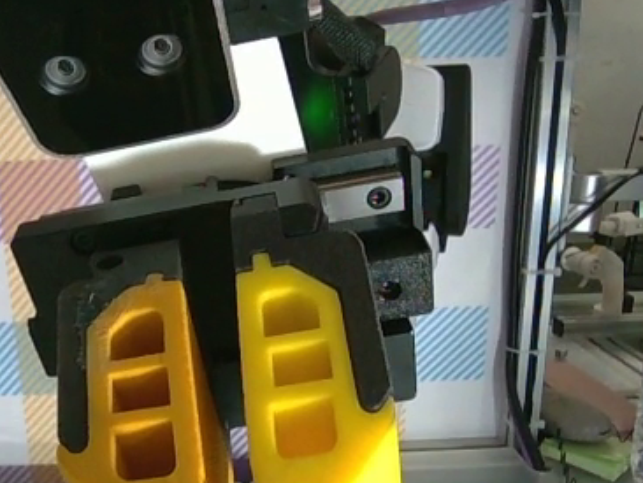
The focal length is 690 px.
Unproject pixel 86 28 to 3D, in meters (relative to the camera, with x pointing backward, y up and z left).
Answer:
(-0.115, 0.036, 0.040)

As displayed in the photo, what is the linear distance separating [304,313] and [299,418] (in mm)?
23

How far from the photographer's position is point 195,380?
0.13 m

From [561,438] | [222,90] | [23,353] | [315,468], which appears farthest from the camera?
[561,438]

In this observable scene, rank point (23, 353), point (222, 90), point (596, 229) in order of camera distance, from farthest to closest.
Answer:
point (596, 229), point (23, 353), point (222, 90)

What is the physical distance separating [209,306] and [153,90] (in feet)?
0.18

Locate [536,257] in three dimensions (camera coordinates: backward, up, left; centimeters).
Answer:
(-75.4, -1.8, -22.1)

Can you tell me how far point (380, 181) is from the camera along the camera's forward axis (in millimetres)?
171

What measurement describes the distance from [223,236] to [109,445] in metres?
0.06

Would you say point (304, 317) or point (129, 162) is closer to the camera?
point (304, 317)

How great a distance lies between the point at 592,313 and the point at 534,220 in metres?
0.56

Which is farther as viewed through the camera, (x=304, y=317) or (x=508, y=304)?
(x=508, y=304)

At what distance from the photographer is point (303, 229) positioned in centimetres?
14.8

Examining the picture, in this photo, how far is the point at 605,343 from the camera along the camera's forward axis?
1.15 m

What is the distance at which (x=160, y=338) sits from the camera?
0.439ft

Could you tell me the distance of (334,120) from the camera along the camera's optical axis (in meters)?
0.27

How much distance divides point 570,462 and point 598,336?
18.89 inches

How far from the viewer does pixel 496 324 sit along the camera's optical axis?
2.606ft

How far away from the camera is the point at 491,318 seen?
2.601ft

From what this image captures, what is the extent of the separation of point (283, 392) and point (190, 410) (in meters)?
0.02

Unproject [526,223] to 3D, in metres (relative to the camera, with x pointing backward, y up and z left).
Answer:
(-0.748, 0.017, -0.208)

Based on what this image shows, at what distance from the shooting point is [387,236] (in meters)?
0.17

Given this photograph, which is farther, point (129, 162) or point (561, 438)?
point (561, 438)
